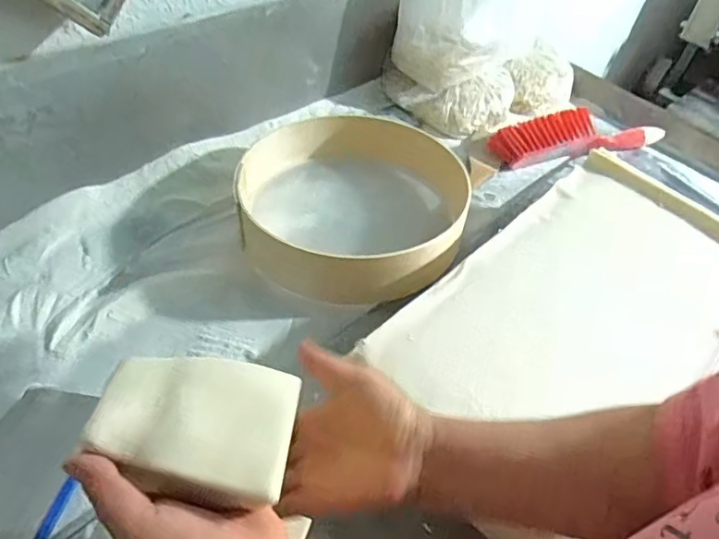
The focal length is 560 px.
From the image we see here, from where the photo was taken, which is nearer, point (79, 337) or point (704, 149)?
point (79, 337)

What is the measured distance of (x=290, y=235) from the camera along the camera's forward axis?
0.707 m

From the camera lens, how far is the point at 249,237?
64.9 centimetres

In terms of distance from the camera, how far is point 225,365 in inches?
13.85

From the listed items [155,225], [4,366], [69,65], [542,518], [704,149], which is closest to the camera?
[542,518]

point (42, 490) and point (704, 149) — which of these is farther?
point (704, 149)

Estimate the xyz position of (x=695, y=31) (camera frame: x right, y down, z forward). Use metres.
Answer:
(1.060, -0.751, 1.755)

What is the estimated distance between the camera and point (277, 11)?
0.751 meters

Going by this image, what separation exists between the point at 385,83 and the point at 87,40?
502mm

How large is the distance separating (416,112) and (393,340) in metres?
0.531

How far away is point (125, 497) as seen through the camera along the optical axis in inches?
11.36

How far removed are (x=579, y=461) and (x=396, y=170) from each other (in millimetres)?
532

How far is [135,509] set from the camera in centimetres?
28.7

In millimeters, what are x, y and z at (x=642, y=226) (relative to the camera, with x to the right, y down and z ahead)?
(342, -52, 671)

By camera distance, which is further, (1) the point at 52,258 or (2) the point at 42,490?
(1) the point at 52,258

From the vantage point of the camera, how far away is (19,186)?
25.55 inches

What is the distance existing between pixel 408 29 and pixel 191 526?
31.16 inches

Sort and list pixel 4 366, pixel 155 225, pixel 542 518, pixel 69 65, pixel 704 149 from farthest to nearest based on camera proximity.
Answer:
pixel 704 149
pixel 155 225
pixel 69 65
pixel 4 366
pixel 542 518

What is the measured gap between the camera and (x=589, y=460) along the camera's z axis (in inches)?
13.60

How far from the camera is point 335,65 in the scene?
3.105ft

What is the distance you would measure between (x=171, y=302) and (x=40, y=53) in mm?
297

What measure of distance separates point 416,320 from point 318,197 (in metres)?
0.300

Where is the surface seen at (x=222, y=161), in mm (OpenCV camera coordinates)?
(-198, -155, 801)
